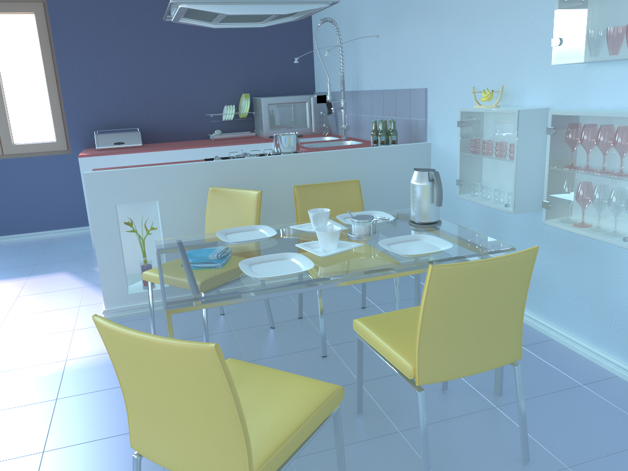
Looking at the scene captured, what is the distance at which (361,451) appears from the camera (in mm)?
1776

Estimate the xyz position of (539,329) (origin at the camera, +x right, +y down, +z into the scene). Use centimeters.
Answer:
(106, 44, 254)

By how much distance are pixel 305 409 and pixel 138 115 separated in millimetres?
4058

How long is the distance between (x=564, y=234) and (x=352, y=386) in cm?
111

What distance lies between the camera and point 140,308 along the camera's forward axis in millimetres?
2968

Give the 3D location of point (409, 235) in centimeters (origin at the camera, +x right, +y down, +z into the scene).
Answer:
(35, 0, 200)

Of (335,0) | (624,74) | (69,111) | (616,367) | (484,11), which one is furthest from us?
(69,111)

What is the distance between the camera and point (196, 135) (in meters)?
4.99

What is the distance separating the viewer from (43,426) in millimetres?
2003

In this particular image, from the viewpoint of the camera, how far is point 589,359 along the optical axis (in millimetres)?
2269

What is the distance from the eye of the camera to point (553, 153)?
2116 mm

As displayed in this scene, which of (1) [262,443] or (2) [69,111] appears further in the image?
(2) [69,111]

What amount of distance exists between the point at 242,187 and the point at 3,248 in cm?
271

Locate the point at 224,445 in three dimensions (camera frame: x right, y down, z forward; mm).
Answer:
(-185, 435, 1127)

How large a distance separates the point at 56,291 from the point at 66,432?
5.55 feet

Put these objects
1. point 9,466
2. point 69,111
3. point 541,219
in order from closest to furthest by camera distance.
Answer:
point 9,466, point 541,219, point 69,111

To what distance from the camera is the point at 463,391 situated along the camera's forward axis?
209 cm

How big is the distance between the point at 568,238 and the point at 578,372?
55cm

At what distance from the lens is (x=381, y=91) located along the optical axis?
12.6 ft

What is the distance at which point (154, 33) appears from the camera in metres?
4.69

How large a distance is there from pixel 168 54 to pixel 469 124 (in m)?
3.13

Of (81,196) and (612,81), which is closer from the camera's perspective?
(612,81)

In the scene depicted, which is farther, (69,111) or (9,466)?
(69,111)
